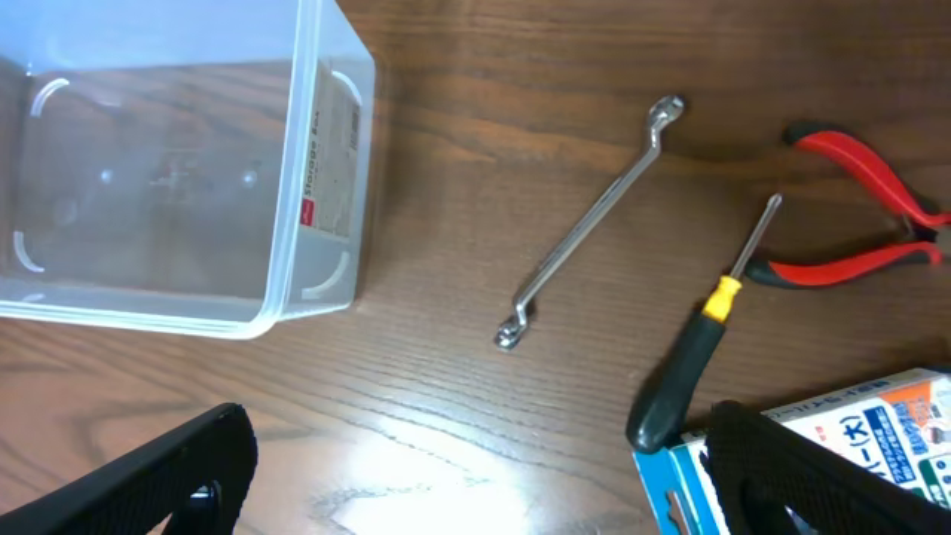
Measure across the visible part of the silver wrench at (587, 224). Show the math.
True size: about 17.0 cm
Endpoints: (498, 347), (680, 97)
Size in pixels = sqrt((680 - 498)^2 + (347 - 97)^2) = 309 px
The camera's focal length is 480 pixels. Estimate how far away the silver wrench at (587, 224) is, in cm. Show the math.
Depth = focal length * true size / size in pixels = 480 * 17.0 / 309 = 26.4 cm
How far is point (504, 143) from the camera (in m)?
0.28
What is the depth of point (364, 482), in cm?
28.7
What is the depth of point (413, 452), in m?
0.28
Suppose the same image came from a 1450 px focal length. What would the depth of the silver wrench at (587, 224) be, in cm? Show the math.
Depth = focal length * true size / size in pixels = 1450 * 17.0 / 309 = 79.8 cm
